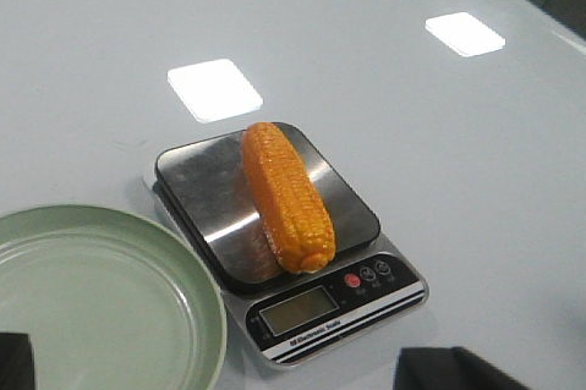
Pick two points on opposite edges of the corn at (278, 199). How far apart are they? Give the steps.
Real size ~ 4.1 cm
Endpoints: (258, 208), (313, 186)
Apparent size = sqrt((313 - 258)**2 + (208 - 186)**2) = 59 px
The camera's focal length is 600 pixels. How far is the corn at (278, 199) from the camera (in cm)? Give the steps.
Depth = focal length * real size / apparent size = 600 * 4.1 / 59 = 41.7 cm
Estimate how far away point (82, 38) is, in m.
0.623
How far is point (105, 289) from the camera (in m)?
0.415
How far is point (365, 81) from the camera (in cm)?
64.9
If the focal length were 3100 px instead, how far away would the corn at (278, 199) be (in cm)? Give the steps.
Depth = focal length * real size / apparent size = 3100 * 4.1 / 59 = 215.4 cm
